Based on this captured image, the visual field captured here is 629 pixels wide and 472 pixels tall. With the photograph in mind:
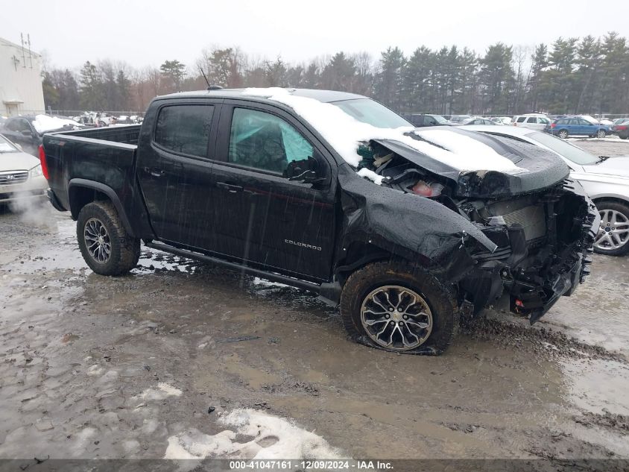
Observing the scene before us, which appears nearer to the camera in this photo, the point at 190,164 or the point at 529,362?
the point at 529,362

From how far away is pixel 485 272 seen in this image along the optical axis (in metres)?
3.29

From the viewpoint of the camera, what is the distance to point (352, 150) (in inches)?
149

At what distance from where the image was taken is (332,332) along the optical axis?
4.18 meters

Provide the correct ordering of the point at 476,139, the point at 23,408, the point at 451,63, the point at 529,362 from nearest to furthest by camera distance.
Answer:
the point at 23,408 < the point at 529,362 < the point at 476,139 < the point at 451,63

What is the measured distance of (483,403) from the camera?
3.16 m

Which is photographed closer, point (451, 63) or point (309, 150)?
point (309, 150)

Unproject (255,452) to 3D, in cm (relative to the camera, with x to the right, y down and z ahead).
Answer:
(-34, 124, 270)

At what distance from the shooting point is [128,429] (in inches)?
113

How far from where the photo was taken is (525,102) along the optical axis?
194ft

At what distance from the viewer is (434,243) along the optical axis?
3236 millimetres

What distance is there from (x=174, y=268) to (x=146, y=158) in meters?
1.64

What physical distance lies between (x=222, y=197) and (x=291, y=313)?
1305 millimetres

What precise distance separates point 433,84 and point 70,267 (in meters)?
62.5

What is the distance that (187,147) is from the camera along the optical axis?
451 centimetres

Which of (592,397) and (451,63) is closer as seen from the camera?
(592,397)

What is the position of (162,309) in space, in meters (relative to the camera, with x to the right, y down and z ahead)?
(-1.52, 0.73, 4.67)

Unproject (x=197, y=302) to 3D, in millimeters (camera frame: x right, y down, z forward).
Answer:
(-1198, 682, 4825)

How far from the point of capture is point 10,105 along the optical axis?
139 feet

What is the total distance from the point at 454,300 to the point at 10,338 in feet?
12.3

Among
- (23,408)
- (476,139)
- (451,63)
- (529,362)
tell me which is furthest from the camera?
(451,63)

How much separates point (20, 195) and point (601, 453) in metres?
9.57

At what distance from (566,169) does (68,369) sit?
4.40 meters
